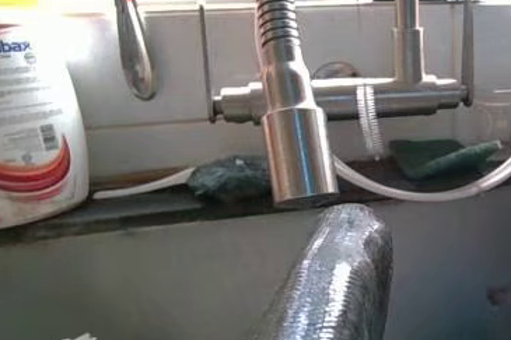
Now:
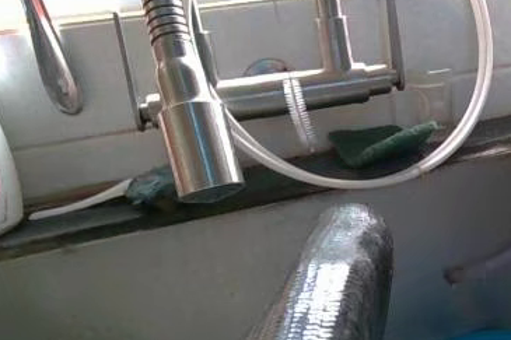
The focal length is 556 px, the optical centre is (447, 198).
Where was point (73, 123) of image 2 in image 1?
[145, 108]
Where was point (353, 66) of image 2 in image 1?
[424, 78]
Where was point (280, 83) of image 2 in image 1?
[353, 88]
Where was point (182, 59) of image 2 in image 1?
[291, 64]
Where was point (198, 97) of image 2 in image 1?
[303, 103]
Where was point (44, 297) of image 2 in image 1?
[100, 276]
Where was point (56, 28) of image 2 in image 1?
[141, 15]
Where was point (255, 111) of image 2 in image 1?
hidden
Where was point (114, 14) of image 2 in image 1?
[200, 6]
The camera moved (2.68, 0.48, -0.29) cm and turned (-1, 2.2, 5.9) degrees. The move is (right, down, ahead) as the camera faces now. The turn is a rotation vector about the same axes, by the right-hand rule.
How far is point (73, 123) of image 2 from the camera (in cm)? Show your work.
Same point in image 1: (145, 108)
Lens distortion: small
Without the rotation = (145, 108) rotated by (1, -2.2, -5.9) degrees = (108, 129)
Parallax in x = 108 − 73 = 35 px
Pixels from centre = 108 − 447 = -339 px
Depth = (focal length × move right − pixels from centre × move ahead) / parallax = (556 × 2.68 − (-339) × (-0.29)) / 35 = (1490.08 − 98.31) / 35 = 1391.77 / 35 = 39.8 cm
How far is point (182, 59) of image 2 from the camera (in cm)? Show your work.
Same point in image 1: (291, 64)
Lens distortion: small
Without the rotation = (291, 64) rotated by (1, -2.2, -5.9) degrees = (253, 70)
Parallax in x = 253 − 182 = 71 px
Pixels from centre = 253 − 447 = -194 px
Depth = (focal length × move right − pixels from centre × move ahead) / parallax = (556 × 2.68 − (-194) × (-0.29)) / 71 = (1490.08 − 56.26) / 71 = 1433.82 / 71 = 20.2 cm
